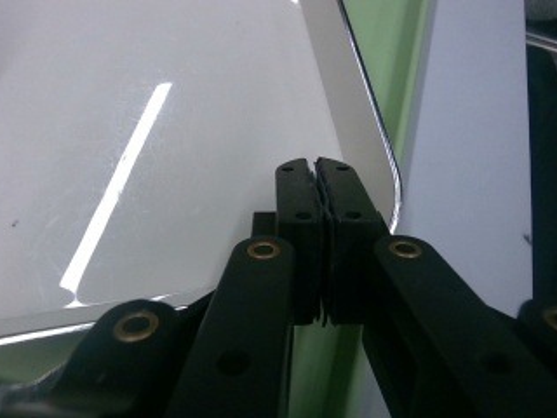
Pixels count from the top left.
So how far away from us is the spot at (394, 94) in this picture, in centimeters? 14.1 centimeters
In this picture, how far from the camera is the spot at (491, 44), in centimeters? 15.9 centimeters
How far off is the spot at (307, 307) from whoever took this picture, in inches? 3.4 inches
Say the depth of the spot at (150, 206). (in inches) 4.9 inches
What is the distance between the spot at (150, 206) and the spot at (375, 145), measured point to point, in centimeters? 7.8 centimeters
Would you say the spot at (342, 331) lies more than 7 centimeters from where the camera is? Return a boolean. True
